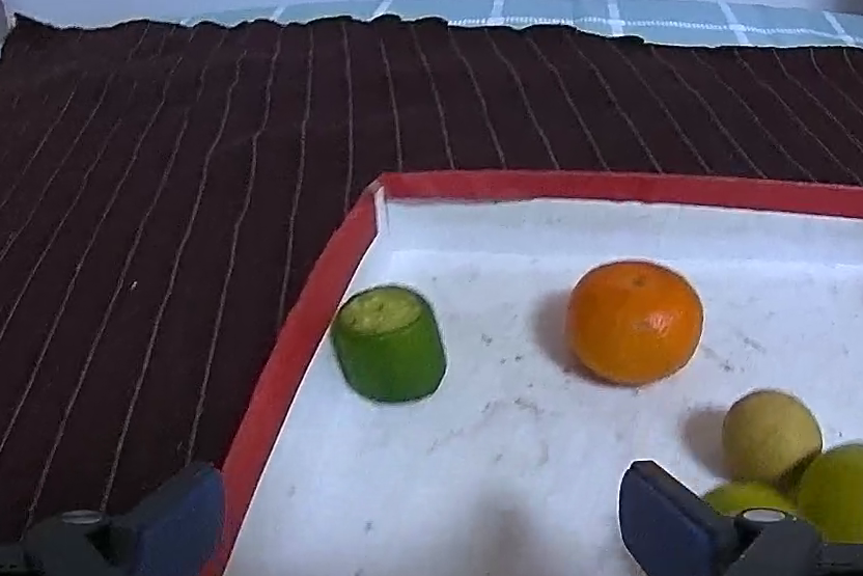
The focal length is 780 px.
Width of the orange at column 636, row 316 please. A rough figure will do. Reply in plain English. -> I'd estimate 4 cm.
